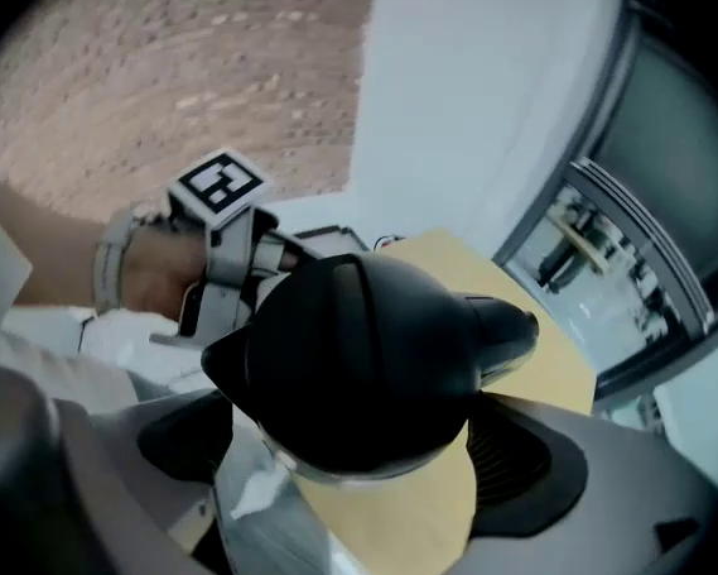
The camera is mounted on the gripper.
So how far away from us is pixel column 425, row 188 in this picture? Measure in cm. 81.3 cm
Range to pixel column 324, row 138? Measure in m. 1.066 m
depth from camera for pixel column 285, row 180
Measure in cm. 115.5 cm
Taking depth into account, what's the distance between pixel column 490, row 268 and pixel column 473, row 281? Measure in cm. 8.6 cm
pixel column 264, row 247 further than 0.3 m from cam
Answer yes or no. no
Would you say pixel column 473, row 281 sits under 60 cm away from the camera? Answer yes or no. yes
